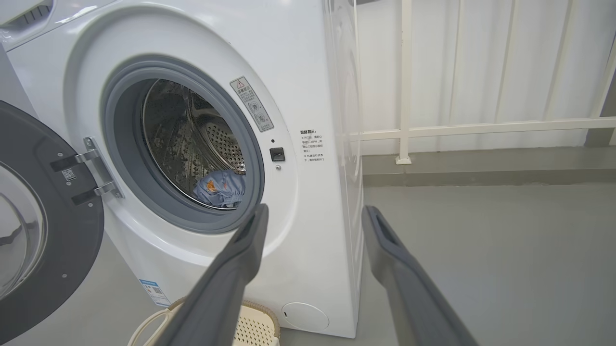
The direct distance between the white railing seen at <404, 81> and the point at <252, 232> works out to 1045 mm.
As far as I can tell, the white railing seen at <404, 81> is 961 mm from the camera.
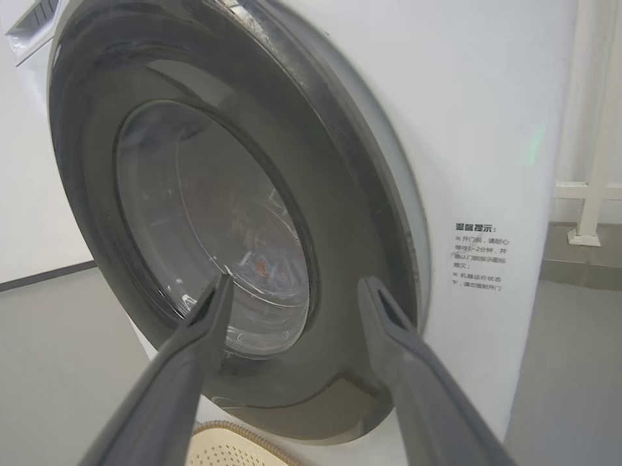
The direct distance between the point at <333, 395> and the printed notice seen at <477, 256> works out to 157 mm.
As far as I can tell, the point at <78, 292> is 1200 mm from the camera.
